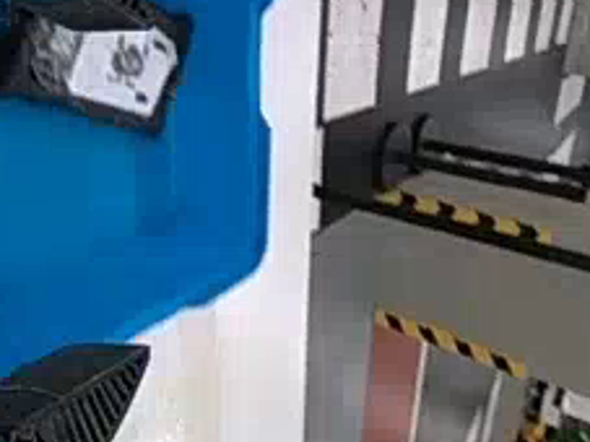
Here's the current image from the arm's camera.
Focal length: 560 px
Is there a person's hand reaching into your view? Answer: No
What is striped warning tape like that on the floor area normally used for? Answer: Marking hazards or boundaries
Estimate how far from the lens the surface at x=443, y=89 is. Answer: Roughly 299.9 cm
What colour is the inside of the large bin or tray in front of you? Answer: Blue
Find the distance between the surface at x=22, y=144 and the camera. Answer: Roughly 34.8 cm
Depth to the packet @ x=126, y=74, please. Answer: Roughly 35.1 cm
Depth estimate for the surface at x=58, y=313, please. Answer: Roughly 36.3 cm
